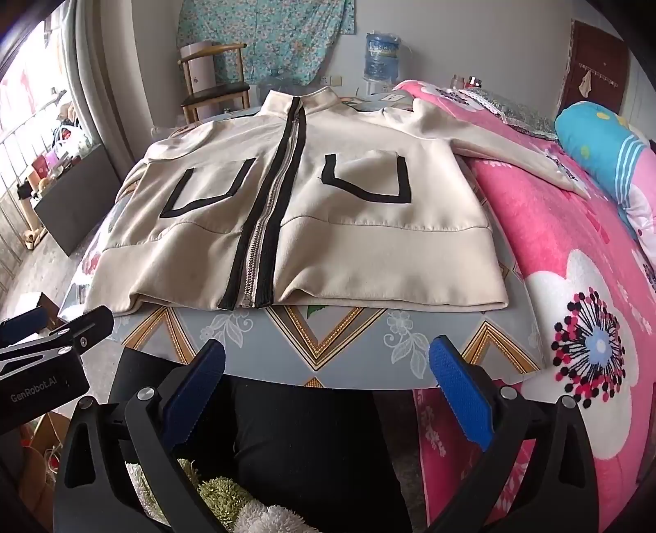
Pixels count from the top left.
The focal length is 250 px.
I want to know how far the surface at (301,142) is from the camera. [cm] Roughly 37.5 cm.
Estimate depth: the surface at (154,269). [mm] Its depth is about 202 mm.
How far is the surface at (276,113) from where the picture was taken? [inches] Its depth is about 19.3 in.
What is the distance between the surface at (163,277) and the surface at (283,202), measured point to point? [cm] Somewhere around 15.9 cm.
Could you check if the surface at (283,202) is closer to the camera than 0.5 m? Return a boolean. true
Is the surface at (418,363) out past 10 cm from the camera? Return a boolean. true
